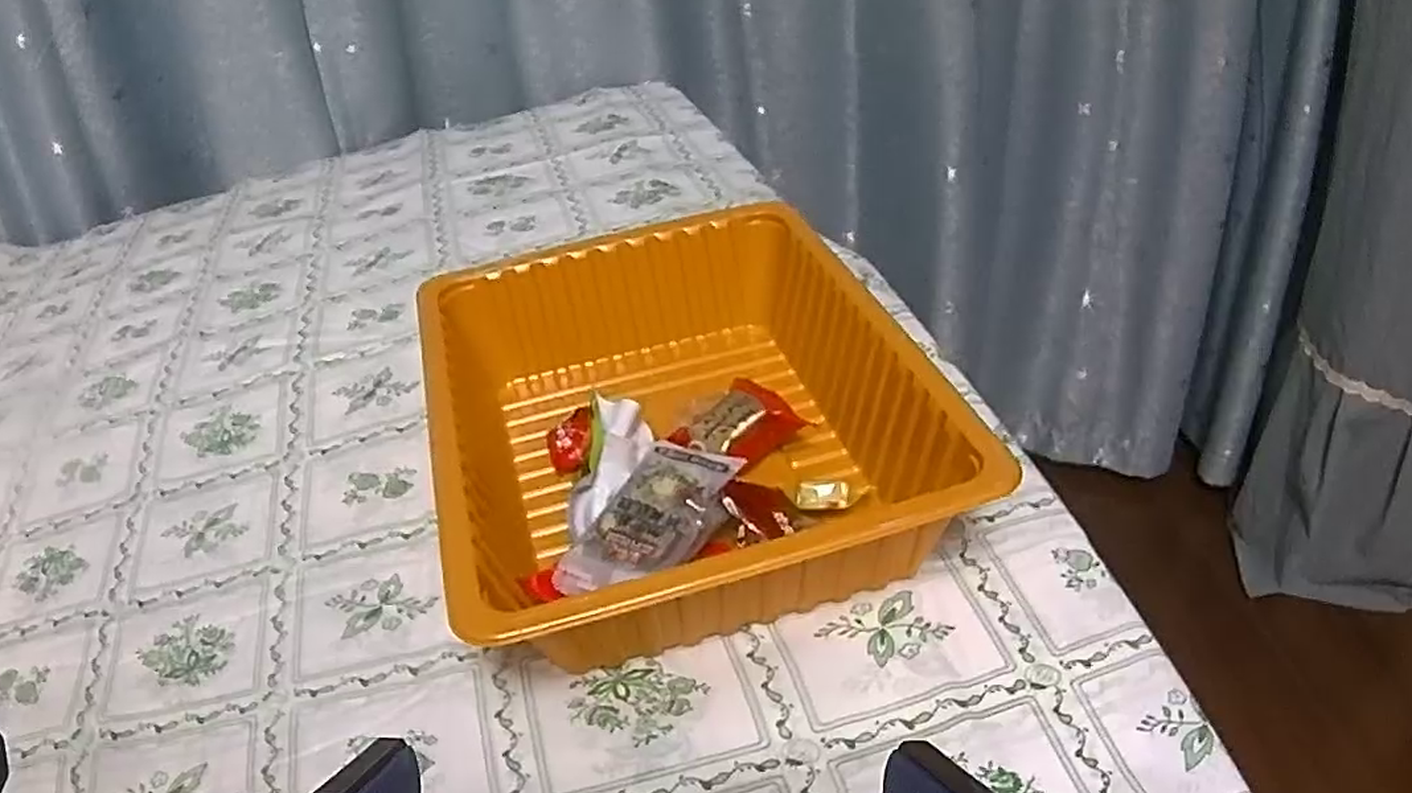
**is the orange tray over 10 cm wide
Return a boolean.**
True

